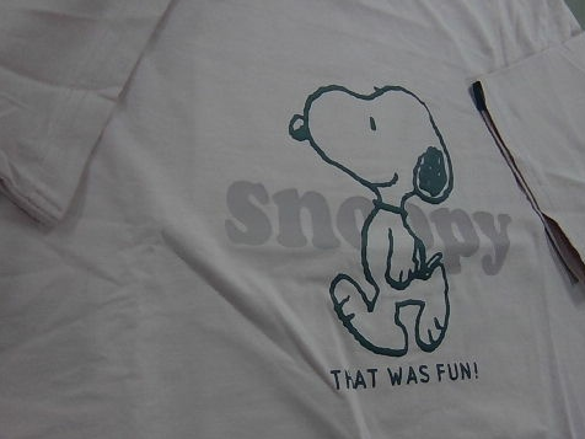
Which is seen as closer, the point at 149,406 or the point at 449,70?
the point at 149,406

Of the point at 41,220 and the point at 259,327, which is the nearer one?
the point at 41,220

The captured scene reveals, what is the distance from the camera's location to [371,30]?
0.38 m

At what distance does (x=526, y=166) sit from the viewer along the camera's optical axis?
1.378 ft

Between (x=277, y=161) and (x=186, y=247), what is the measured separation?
2.92 inches

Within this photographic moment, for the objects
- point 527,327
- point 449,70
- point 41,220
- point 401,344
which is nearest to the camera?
point 41,220

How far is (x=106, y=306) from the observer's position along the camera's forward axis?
0.819ft

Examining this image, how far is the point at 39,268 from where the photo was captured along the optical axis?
0.792 ft

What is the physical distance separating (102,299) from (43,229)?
0.128 ft

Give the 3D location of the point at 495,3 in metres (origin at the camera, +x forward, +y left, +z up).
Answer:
(0.459, -0.160, 0.170)

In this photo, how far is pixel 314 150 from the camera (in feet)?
1.08

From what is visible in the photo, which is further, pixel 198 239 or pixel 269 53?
pixel 269 53

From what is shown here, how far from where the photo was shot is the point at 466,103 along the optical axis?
40.9 cm

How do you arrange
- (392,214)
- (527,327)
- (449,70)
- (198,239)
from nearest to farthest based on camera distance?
(198,239) < (392,214) < (527,327) < (449,70)

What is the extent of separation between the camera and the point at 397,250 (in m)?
0.34

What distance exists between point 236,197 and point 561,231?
0.829 feet

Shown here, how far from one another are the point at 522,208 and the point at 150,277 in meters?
0.27

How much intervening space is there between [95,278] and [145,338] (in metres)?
0.04

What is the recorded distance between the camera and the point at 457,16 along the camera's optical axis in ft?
1.41

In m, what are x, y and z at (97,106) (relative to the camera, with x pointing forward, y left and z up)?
(0.272, 0.092, 0.053)

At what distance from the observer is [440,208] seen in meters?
0.37

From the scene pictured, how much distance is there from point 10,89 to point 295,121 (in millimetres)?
147

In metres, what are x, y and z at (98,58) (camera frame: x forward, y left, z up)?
(0.281, 0.093, 0.078)
